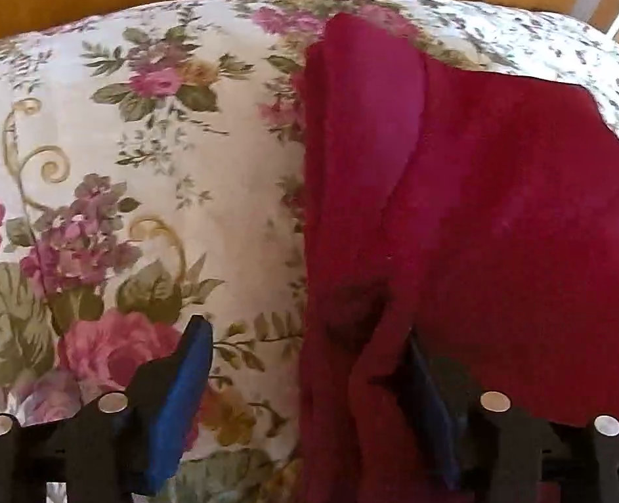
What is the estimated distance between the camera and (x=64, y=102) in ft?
0.636

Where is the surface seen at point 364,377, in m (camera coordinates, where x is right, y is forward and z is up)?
(0.015, 0.105, -0.034)

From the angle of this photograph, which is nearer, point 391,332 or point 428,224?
point 391,332

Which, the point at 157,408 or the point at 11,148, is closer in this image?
the point at 157,408

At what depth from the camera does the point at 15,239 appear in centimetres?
14.6

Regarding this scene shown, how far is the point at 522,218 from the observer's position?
14.3 cm

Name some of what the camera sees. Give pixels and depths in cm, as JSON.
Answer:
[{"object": "crimson garment", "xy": [500, 207], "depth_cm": 14.5}, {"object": "floral bedspread", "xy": [54, 194], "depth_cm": 16.4}]

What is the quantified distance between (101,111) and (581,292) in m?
0.248

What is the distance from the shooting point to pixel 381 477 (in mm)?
92

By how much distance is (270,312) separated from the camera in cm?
16.2

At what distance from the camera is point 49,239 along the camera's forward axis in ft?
0.500

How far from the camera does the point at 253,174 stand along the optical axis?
202mm

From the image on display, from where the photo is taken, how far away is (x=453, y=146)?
0.164 m

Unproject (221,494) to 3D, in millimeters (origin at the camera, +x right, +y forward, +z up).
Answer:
(-29, 117, -82)

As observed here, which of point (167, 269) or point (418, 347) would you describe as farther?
point (167, 269)

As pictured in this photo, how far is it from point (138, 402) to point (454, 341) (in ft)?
0.298

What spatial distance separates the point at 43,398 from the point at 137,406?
0.073m

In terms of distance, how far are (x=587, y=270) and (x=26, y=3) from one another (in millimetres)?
456
